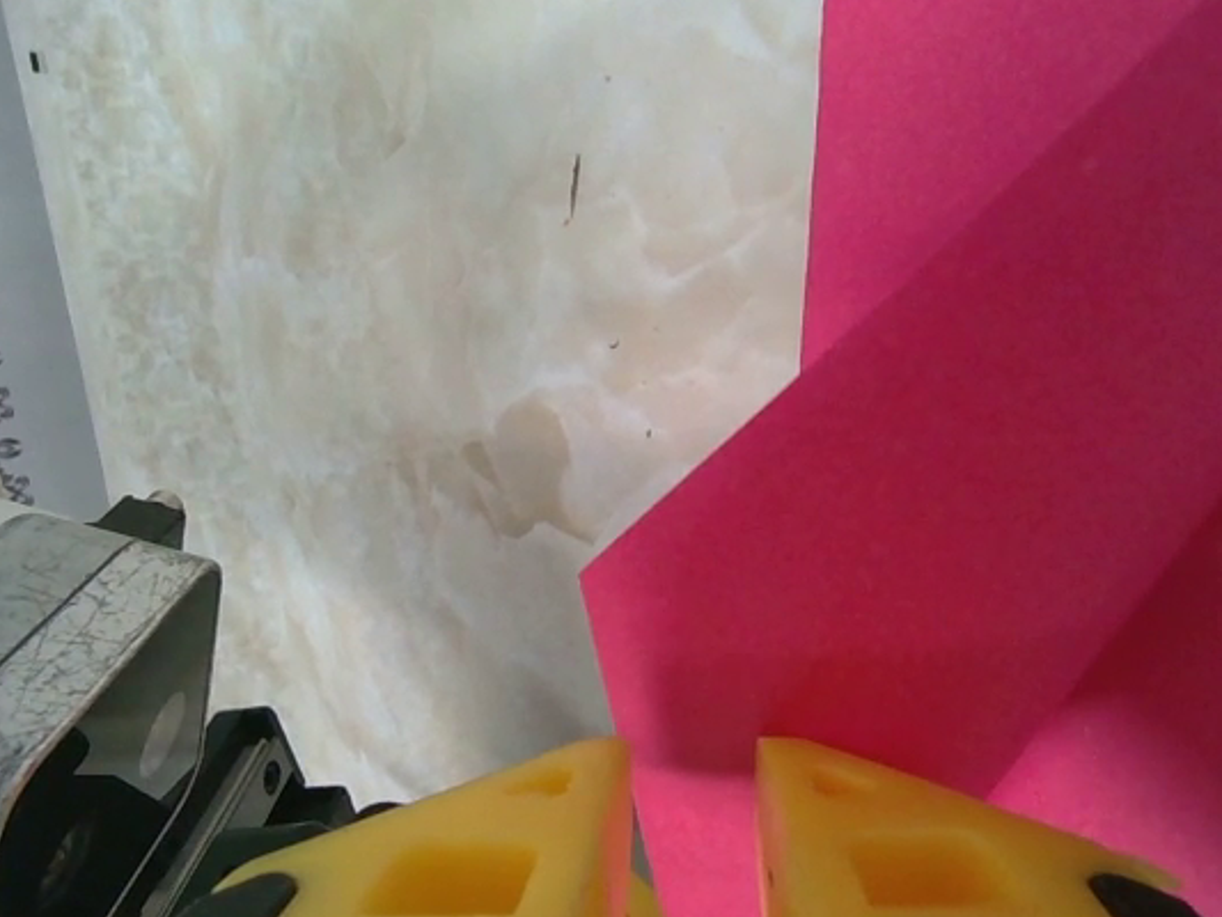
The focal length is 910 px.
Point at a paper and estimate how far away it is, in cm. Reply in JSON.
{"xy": [890, 576], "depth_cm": 9.1}
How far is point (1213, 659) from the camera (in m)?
0.084
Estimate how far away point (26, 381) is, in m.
0.560
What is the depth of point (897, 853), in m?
0.070
